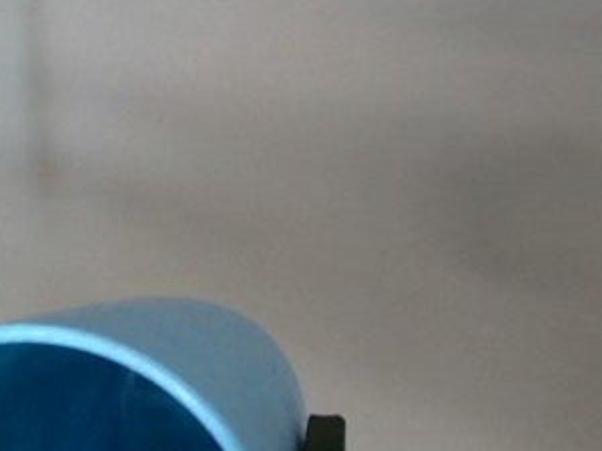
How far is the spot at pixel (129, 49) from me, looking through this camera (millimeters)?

626 mm.

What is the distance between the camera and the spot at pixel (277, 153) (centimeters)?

55.0 cm.

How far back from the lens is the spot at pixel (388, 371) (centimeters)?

53.6 cm.

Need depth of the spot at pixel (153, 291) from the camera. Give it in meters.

0.694 m.

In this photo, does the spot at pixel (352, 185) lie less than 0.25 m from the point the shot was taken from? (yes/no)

No.

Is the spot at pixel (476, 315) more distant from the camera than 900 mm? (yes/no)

No.

